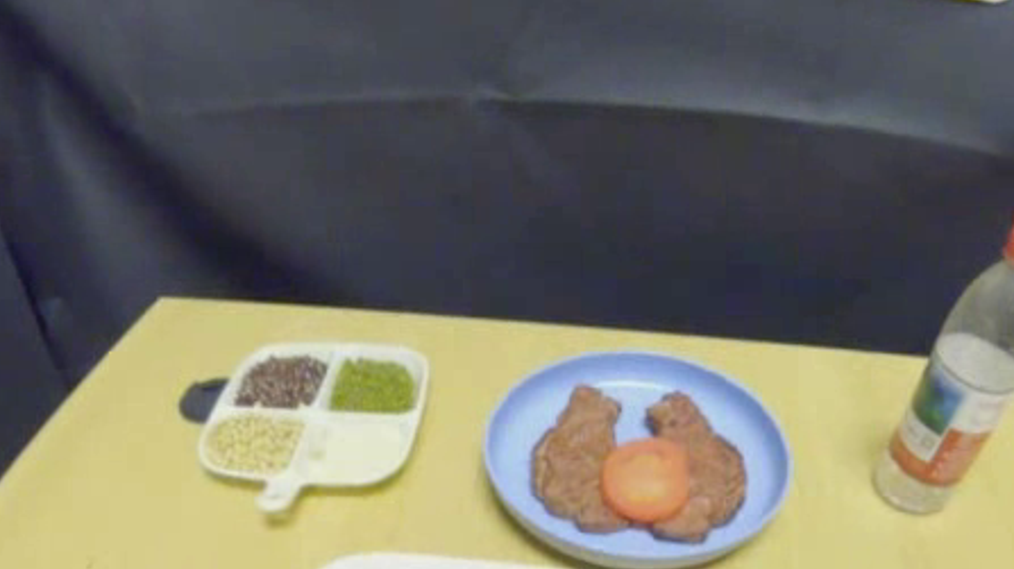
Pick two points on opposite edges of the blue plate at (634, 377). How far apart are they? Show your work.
Real size ≈ 20.6 cm
Edge pixels: (486, 461), (788, 461)
Size in the image = 788 - 486 = 302 px
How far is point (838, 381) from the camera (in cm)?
58.6
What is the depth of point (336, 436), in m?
0.487
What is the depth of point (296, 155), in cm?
65.5
